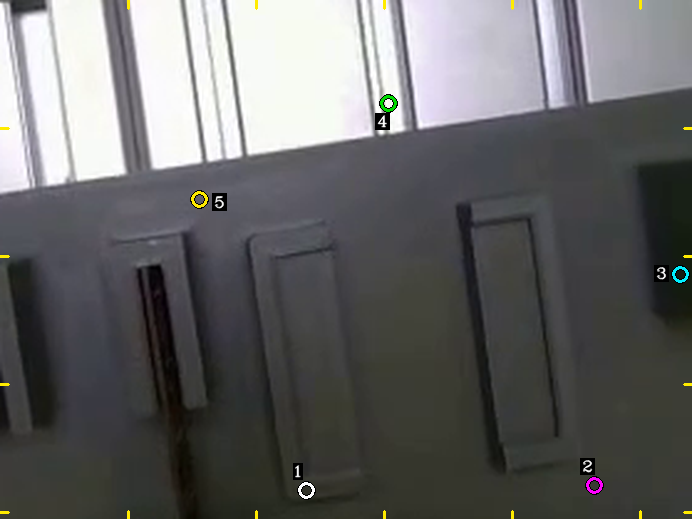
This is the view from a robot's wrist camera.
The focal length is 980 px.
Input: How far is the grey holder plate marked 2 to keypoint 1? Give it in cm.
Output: ~7 cm.
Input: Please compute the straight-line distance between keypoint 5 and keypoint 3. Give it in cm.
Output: ~10 cm.
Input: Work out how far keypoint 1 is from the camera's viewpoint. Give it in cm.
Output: ~21 cm.
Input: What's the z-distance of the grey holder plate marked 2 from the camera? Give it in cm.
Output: ~23 cm.
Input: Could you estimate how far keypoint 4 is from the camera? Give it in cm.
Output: ~23 cm.
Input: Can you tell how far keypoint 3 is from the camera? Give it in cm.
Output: ~22 cm.
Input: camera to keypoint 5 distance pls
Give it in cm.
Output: ~21 cm.
